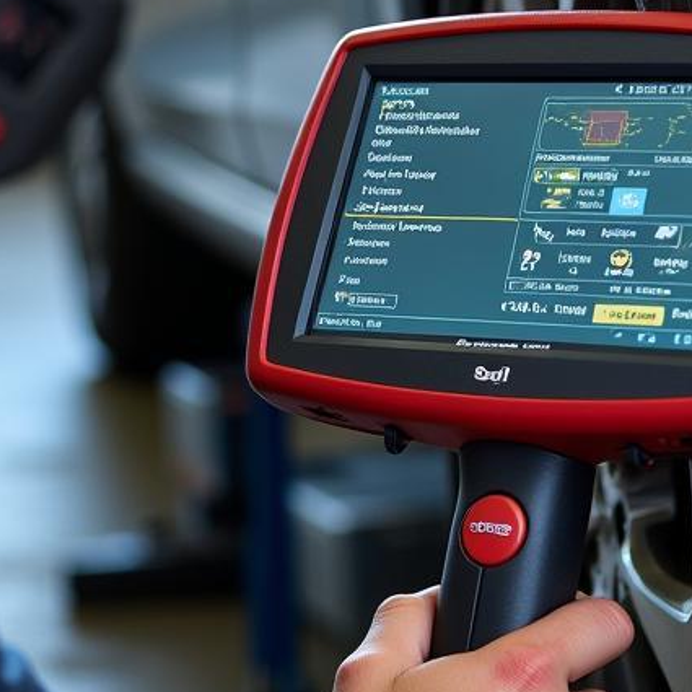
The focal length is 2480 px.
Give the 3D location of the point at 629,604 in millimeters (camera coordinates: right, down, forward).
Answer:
(159, 145, 1420)

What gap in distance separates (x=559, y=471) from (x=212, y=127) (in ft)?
4.81

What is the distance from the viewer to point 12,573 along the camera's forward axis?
300cm

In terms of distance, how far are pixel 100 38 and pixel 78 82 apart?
46mm

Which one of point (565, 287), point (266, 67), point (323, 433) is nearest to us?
point (565, 287)

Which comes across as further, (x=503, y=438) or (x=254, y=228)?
(x=254, y=228)

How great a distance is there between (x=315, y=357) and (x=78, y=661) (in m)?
1.58

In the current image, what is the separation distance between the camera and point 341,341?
1.16 metres

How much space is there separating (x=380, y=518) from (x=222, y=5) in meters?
0.58

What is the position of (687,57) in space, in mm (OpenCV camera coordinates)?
(149, -125, 1083)

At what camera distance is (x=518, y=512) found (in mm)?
1110

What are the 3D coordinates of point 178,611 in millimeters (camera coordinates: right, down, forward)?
(-194, 307, 2883)

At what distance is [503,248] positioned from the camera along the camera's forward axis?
1122 millimetres

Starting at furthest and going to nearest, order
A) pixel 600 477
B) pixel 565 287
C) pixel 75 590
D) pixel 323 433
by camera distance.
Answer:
pixel 323 433, pixel 75 590, pixel 600 477, pixel 565 287

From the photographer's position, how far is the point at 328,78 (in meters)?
1.21

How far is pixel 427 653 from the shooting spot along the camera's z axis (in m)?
1.14

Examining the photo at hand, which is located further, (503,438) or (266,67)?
(266,67)

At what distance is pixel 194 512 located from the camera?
303cm

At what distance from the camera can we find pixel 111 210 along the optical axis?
11.7ft

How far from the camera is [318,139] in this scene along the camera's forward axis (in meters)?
1.20

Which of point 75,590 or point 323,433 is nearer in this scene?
point 75,590

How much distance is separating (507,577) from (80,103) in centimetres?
119

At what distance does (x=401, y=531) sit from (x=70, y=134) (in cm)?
137
